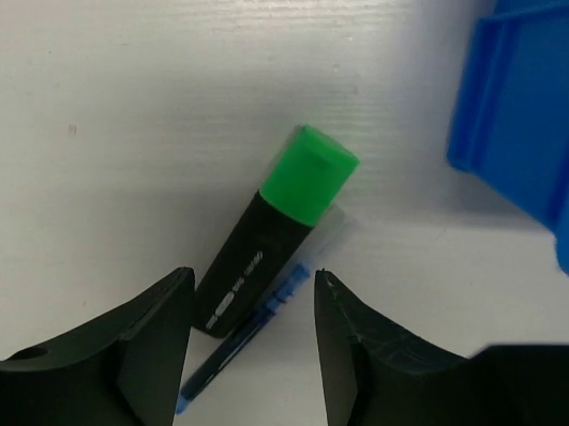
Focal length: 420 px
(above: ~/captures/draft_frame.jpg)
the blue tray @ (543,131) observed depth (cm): 11.2
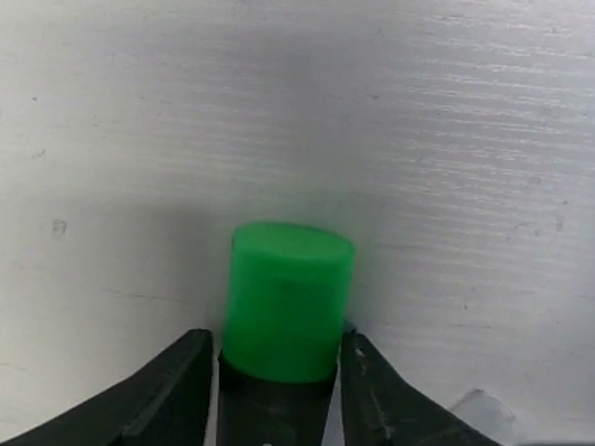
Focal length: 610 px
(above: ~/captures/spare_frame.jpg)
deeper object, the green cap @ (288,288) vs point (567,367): point (567,367)
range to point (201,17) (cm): 12.3
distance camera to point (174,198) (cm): 13.8
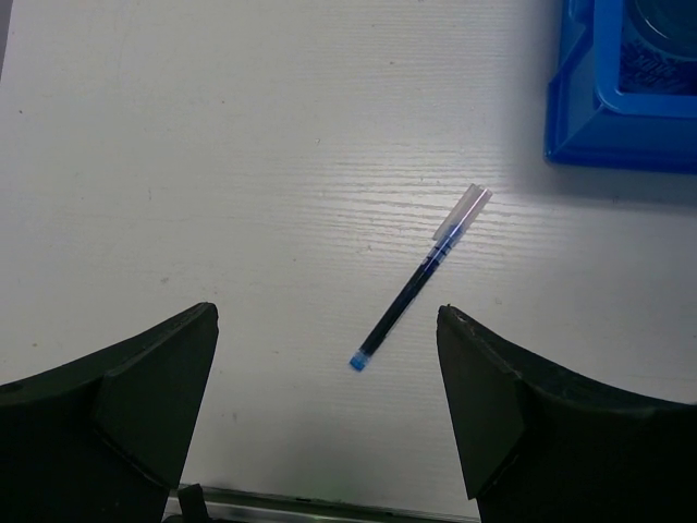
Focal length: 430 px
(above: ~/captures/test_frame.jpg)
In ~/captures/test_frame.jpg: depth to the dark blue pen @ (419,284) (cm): 27.6
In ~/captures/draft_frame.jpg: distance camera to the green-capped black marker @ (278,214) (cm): 16.7
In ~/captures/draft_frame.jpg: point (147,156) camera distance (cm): 17.1
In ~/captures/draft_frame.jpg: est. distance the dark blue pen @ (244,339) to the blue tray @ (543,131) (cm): 15.0
